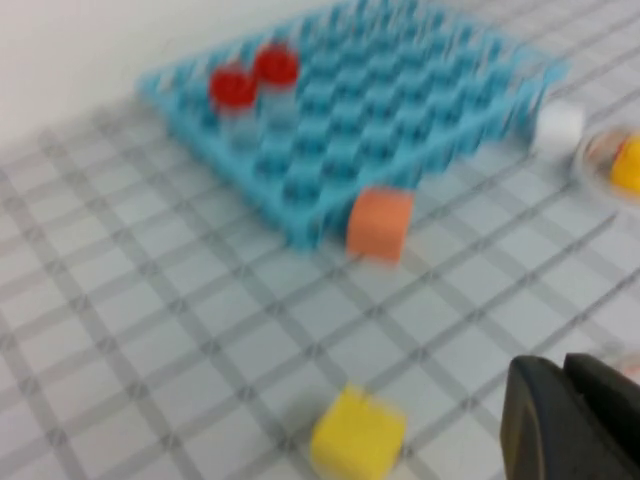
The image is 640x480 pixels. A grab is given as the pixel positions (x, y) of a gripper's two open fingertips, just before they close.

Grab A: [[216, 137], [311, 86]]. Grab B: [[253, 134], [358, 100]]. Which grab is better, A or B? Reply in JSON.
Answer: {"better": "A", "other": "finger_hits_object"}

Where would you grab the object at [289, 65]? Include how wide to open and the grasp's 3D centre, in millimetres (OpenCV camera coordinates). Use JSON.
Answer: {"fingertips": [[197, 111], [317, 97]], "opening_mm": 85, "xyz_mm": [-46, -100, 434]}

